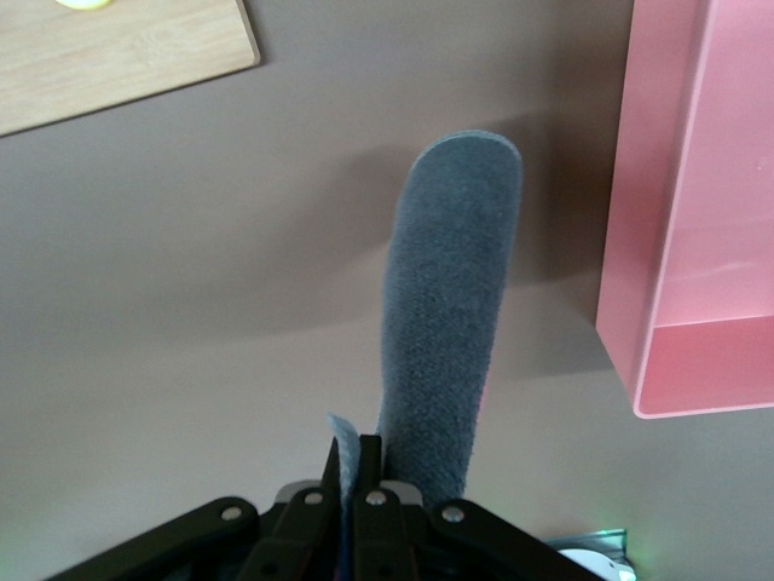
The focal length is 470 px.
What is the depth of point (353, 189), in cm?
36.8
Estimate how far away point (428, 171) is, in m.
0.216
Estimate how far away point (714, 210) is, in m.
0.377
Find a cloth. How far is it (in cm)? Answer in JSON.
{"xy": [450, 304], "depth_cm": 17.6}
